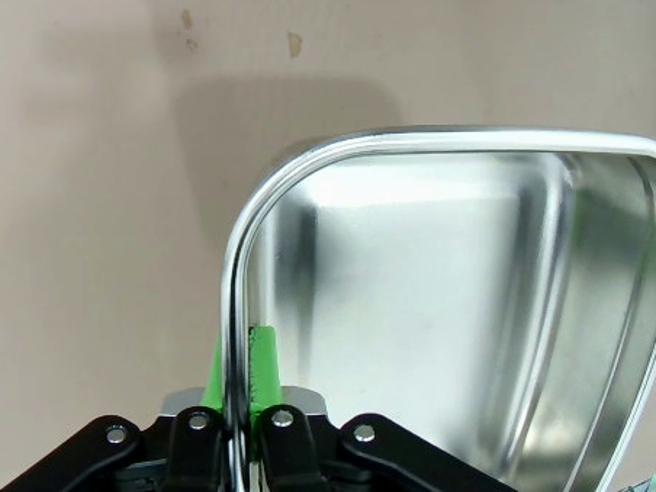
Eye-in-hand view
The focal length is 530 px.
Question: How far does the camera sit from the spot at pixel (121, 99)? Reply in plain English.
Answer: By my estimate, the spot at pixel (121, 99) is 256 millimeters from the camera.

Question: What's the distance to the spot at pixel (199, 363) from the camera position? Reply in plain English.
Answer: From the lens, the spot at pixel (199, 363) is about 309 millimeters away.

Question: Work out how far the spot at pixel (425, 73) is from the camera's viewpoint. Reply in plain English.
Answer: The distance from the camera to the spot at pixel (425, 73) is 279 millimeters.

